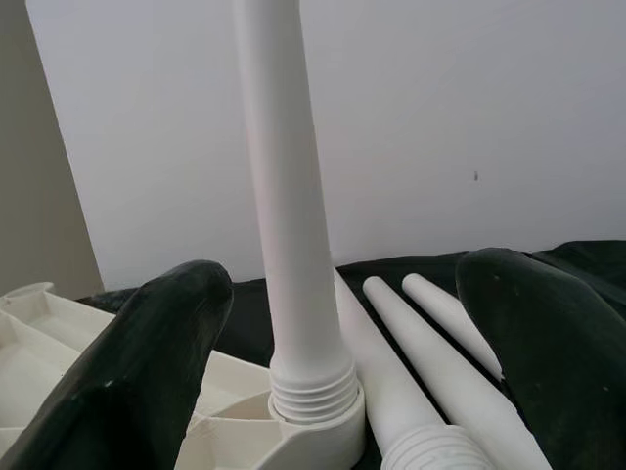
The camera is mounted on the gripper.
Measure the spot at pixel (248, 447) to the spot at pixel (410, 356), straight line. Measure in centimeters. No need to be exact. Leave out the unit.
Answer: 14
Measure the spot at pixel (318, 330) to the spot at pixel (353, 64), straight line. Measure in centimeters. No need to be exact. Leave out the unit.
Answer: 38
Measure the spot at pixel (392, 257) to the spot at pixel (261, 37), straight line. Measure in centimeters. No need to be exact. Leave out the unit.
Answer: 38
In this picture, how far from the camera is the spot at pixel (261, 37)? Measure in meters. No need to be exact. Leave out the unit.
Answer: 0.18
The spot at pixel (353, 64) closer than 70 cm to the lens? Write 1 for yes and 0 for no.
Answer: 1
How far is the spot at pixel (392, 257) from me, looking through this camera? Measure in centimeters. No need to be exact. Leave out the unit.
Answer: 51
